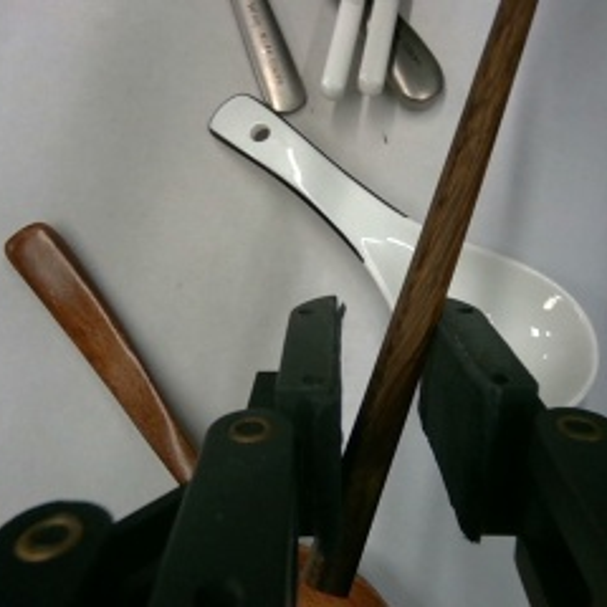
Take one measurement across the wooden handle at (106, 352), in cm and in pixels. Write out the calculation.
Actual size: about 1.2 cm
Edge pixels: (91, 364), (126, 338)
Apparent size = sqrt((126 - 91)^2 + (364 - 338)^2) = 44 px
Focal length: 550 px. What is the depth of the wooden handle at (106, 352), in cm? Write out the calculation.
Depth = focal length * actual size / apparent size = 550 * 1.2 / 44 = 15.0 cm
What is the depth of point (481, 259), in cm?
15.7
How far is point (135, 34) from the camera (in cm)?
17.9
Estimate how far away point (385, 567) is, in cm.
15.6
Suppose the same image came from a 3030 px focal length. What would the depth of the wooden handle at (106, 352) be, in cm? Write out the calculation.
Depth = focal length * actual size / apparent size = 3030 * 1.2 / 44 = 82.6 cm
